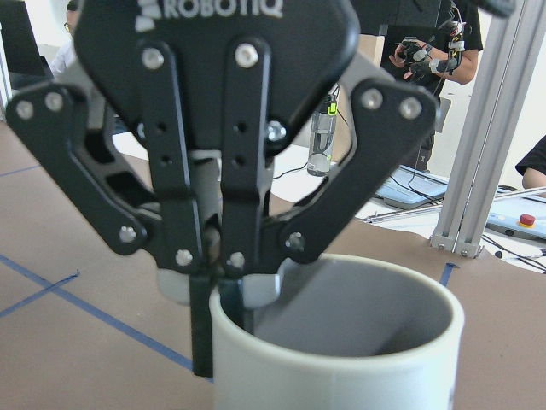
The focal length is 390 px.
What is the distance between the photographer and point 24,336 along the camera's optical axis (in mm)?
394

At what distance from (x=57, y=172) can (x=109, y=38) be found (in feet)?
0.141

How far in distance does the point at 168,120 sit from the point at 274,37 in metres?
0.036

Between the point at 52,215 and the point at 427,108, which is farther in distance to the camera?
the point at 52,215

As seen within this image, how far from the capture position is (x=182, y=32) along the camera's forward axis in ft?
0.333

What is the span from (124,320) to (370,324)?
34.6 centimetres

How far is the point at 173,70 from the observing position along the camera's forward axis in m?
0.104

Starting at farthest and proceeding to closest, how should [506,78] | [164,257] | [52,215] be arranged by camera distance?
[52,215] → [506,78] → [164,257]

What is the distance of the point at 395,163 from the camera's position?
0.105 m

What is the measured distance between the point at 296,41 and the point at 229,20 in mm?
18

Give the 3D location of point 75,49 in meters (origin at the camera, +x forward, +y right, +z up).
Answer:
(0.109, -0.055, 0.043)

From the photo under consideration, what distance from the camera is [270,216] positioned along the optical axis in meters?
0.121

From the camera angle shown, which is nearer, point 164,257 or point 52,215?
point 164,257

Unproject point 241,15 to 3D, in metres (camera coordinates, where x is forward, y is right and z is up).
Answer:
(0.098, -0.008, 0.047)

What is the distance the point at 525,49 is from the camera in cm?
45.8

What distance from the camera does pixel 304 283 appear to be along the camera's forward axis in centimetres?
15.8

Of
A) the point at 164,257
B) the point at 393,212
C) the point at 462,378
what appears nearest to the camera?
the point at 164,257

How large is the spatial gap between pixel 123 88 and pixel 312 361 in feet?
0.286

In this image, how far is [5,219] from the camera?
609 millimetres

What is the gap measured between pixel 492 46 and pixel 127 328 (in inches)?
20.87

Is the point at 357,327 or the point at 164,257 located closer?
the point at 164,257

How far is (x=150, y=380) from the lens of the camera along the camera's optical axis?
0.357 m

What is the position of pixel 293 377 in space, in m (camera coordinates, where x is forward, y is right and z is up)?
(0.095, 0.005, -0.042)
